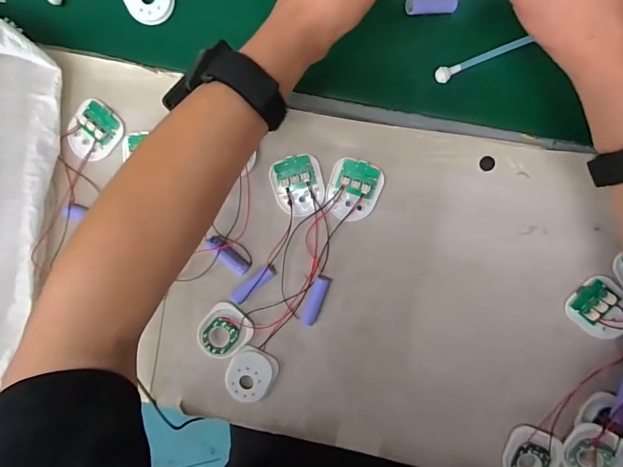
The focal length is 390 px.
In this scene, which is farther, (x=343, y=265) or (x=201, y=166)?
(x=343, y=265)

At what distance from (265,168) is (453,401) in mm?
305

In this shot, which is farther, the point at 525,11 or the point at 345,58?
the point at 345,58

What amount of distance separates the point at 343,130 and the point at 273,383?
0.265 metres

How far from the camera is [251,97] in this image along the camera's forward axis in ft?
0.832

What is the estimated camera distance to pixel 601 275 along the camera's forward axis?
0.366 meters

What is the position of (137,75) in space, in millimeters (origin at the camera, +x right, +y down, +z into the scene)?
(-168, -153, 380)

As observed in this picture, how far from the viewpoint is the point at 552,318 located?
38.1 centimetres

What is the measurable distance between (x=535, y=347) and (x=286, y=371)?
0.824 ft

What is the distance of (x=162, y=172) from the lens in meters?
0.246

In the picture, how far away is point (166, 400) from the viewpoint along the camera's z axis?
0.426 metres

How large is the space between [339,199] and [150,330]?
244 mm

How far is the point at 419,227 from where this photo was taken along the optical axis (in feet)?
1.213

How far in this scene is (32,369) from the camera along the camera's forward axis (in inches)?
8.63

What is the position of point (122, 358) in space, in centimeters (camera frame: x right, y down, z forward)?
(-11.9, 7.9, 24.9)

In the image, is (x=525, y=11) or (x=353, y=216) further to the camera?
(x=353, y=216)

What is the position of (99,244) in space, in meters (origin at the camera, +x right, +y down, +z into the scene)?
(-0.122, 0.006, 0.227)

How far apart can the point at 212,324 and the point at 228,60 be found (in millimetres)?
262

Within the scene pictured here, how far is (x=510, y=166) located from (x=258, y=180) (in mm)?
236

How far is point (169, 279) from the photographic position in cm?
28.0

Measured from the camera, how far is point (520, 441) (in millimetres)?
384
